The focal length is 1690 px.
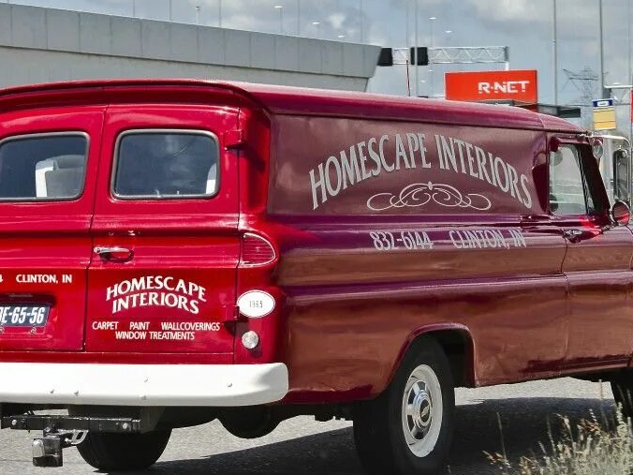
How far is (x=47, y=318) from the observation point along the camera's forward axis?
808cm

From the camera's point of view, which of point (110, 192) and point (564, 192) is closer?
point (110, 192)

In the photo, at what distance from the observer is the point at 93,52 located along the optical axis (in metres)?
52.1

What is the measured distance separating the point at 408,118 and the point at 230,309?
179 centimetres

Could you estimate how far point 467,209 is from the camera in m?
9.18

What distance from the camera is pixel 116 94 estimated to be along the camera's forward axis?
27.1ft

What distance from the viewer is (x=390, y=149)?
8.68 m

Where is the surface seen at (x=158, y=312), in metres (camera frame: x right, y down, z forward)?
(-0.73, 0.35, 7.77)

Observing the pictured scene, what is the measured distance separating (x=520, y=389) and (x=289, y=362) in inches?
230

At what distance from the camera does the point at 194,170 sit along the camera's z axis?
26.1 feet

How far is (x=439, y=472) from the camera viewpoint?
877cm

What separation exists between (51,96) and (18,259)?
851mm

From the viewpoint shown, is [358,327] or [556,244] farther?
[556,244]

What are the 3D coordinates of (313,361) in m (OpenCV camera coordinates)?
(-0.02, 0.57, 7.78)

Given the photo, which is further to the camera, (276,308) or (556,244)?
(556,244)

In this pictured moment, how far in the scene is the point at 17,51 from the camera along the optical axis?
162 ft

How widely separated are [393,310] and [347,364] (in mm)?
459

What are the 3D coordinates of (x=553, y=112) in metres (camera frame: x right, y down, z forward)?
(2.78, -1.46, 19.86)

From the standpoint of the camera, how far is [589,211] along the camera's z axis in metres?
10.3

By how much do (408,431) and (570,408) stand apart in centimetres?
372

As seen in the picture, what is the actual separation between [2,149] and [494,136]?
9.04 ft
